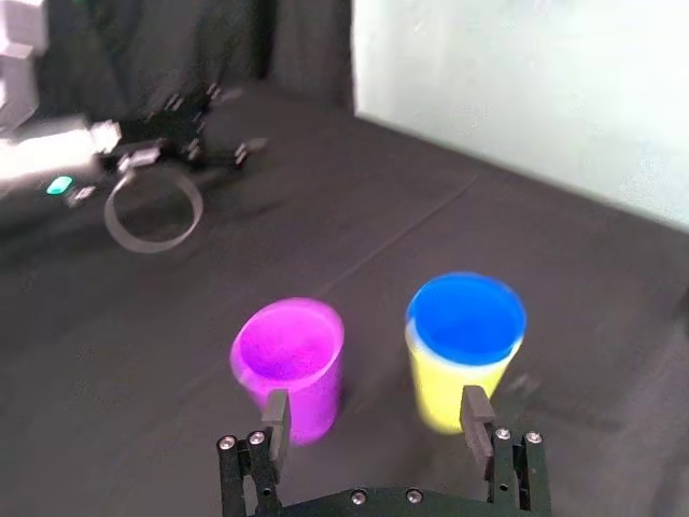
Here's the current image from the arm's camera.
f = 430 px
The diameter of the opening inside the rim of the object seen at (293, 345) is 6.0 cm.
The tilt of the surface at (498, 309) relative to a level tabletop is 77 deg.
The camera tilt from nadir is 49 deg.
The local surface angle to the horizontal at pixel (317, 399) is 82 deg.
